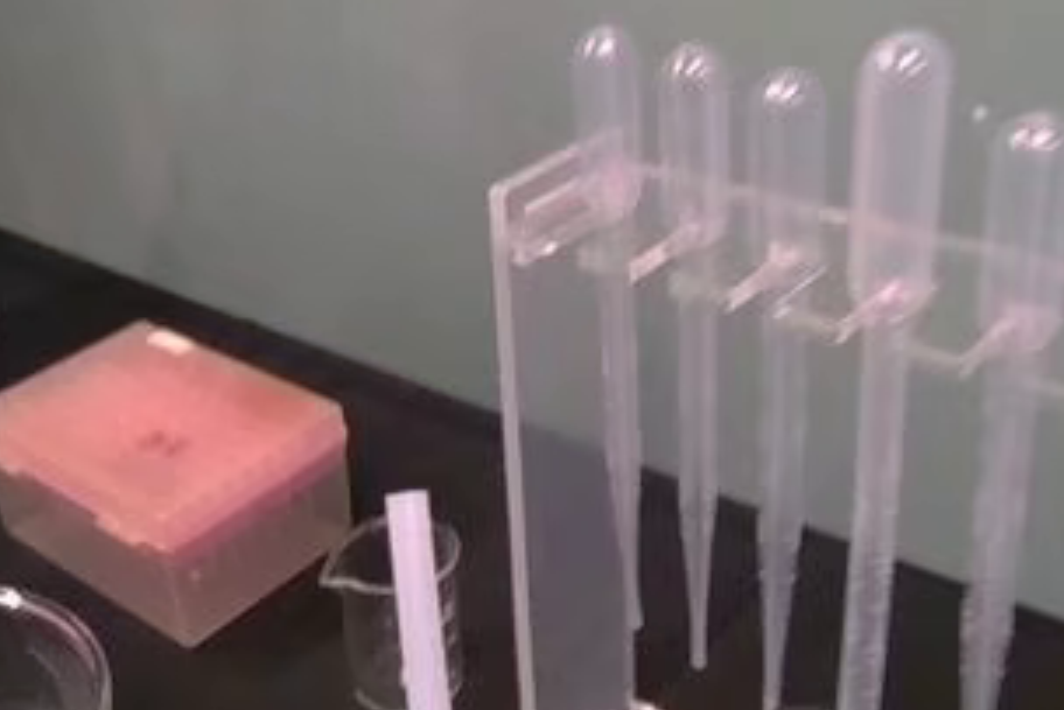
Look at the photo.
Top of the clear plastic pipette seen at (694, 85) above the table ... 21.4 centimeters.
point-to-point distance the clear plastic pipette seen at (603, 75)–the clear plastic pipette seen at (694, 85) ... 2.3 centimeters.
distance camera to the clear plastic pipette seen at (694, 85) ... 26.8 centimeters.
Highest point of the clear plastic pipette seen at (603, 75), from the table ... 21.4 centimeters.
